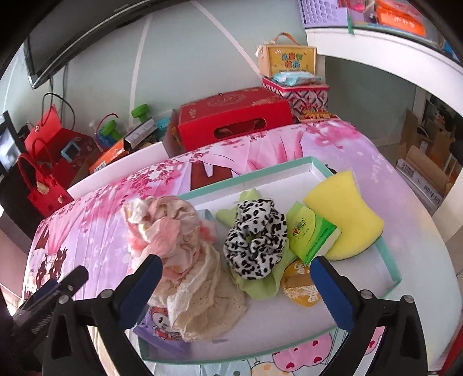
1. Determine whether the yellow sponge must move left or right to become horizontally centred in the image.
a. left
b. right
a.
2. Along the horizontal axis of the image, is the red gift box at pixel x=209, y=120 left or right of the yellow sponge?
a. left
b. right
a.
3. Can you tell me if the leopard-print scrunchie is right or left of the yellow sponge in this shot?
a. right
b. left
b.
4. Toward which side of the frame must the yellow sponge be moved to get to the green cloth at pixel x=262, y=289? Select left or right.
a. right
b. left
b.
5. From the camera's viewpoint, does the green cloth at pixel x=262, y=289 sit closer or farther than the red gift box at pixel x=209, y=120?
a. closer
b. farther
a.
